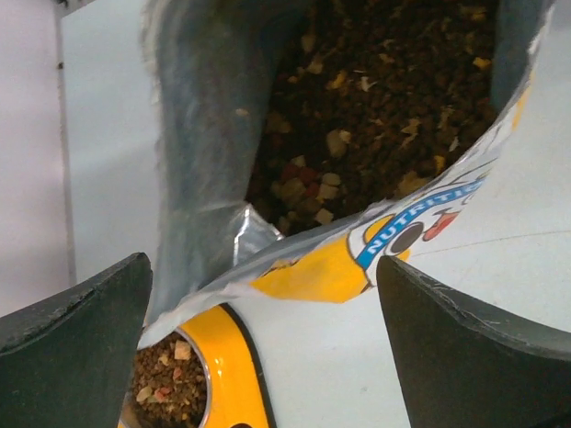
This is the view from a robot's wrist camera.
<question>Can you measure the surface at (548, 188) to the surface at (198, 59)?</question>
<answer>Going straight from the surface at (548, 188) to the surface at (198, 59) covers 12.4 inches.</answer>
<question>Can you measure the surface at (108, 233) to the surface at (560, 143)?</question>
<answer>Going straight from the surface at (108, 233) to the surface at (560, 143) covers 20.4 inches.</answer>
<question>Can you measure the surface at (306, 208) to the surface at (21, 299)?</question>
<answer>Going straight from the surface at (306, 208) to the surface at (21, 299) covers 16.6 inches.</answer>
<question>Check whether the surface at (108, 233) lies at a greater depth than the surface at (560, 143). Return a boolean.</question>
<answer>true</answer>
